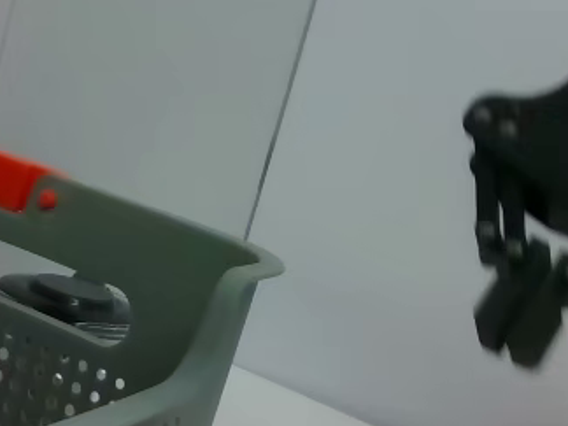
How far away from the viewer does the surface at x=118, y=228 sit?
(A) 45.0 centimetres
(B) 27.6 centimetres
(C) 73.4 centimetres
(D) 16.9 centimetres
(A) 45.0 centimetres
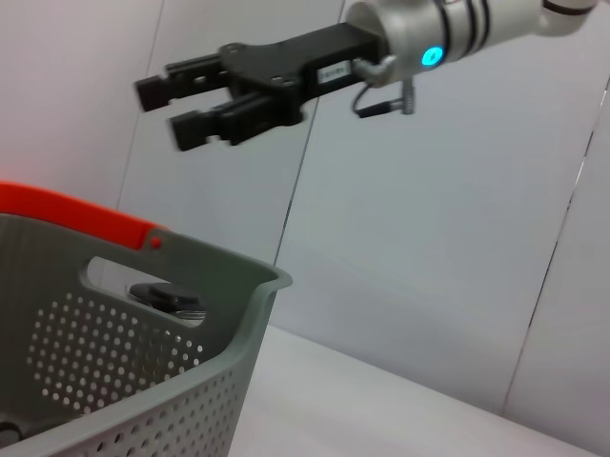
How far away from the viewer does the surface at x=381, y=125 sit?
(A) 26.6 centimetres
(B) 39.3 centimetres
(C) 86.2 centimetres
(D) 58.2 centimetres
(C) 86.2 centimetres
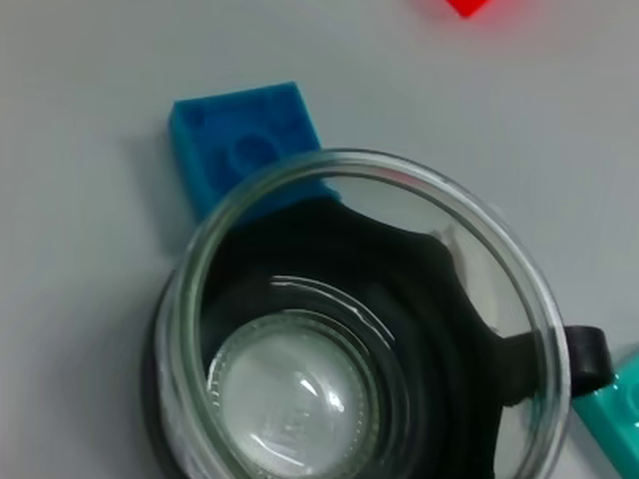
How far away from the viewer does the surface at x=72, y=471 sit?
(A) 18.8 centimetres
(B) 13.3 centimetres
(A) 18.8 centimetres
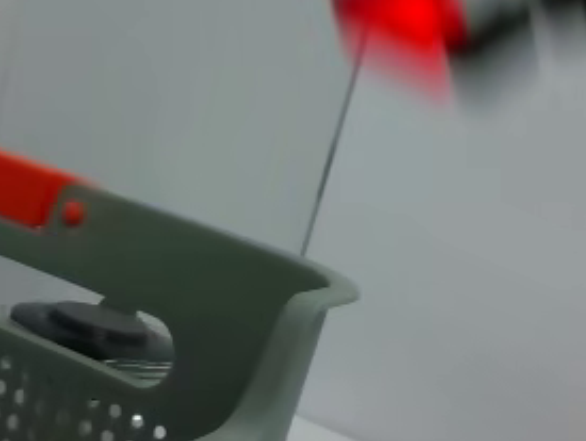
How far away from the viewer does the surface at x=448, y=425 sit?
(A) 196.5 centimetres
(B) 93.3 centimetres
(B) 93.3 centimetres
